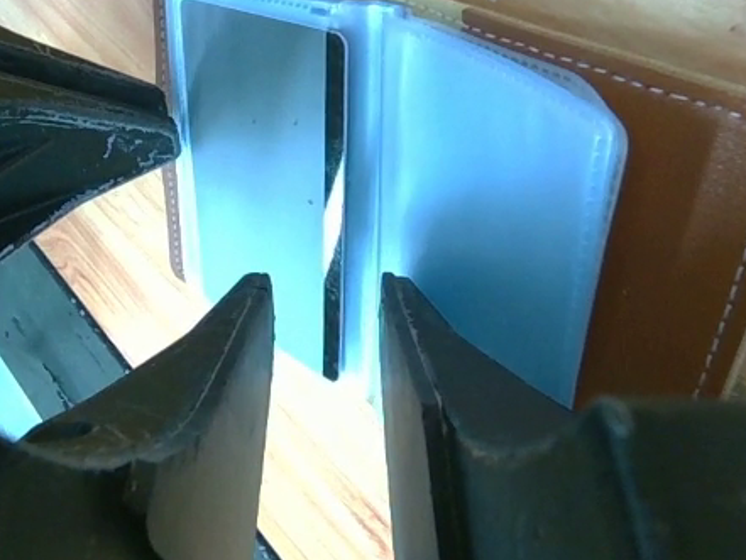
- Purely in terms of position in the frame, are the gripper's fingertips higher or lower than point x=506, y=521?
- higher
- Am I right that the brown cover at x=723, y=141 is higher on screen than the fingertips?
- yes
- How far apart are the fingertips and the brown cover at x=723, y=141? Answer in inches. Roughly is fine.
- 3 inches
